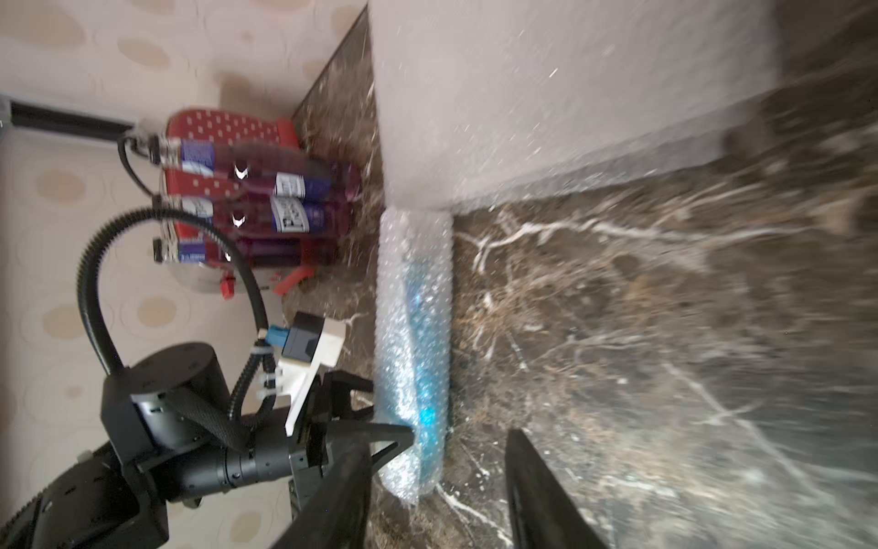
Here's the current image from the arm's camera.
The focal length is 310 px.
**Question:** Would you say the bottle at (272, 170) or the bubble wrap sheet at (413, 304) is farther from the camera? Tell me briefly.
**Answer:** The bottle, I'd say.

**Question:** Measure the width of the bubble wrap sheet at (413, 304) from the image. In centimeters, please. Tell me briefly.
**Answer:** Approximately 7.2 centimetres.

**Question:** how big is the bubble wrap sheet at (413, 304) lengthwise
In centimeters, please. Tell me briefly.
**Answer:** It's 25.8 centimetres long.

